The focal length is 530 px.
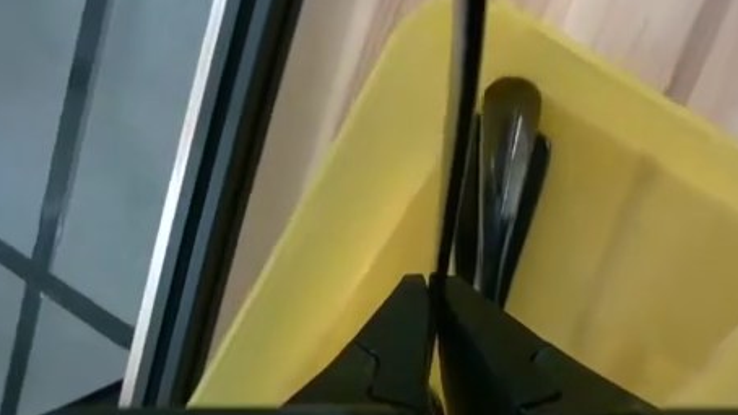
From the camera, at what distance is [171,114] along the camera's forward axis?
4.183ft

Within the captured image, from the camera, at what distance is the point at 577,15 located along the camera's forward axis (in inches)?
6.58

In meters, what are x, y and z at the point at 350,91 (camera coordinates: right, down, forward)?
(-0.007, -0.044, 0.200)

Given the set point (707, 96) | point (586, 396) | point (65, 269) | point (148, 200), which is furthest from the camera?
point (65, 269)

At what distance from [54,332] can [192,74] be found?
34.11 inches

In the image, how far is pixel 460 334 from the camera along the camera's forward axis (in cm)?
8.1

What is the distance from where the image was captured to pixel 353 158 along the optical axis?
20.1cm

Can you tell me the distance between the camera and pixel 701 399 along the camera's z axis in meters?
0.163

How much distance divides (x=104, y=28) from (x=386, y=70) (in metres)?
1.387

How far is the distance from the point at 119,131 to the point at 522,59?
1.363 m

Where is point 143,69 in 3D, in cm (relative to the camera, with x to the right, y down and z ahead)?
(-55.0, -33.8, 129.8)

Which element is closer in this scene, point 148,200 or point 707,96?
point 707,96

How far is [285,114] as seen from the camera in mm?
212

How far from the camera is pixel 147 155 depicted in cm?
131.6

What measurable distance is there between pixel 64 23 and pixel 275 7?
58.13 inches

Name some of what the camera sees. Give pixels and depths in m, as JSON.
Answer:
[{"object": "yellow bin", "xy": [625, 283], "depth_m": 0.169}, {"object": "dark utensil", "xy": [504, 176], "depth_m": 0.164}]

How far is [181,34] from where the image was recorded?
1.245 metres

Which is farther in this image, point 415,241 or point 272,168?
point 272,168
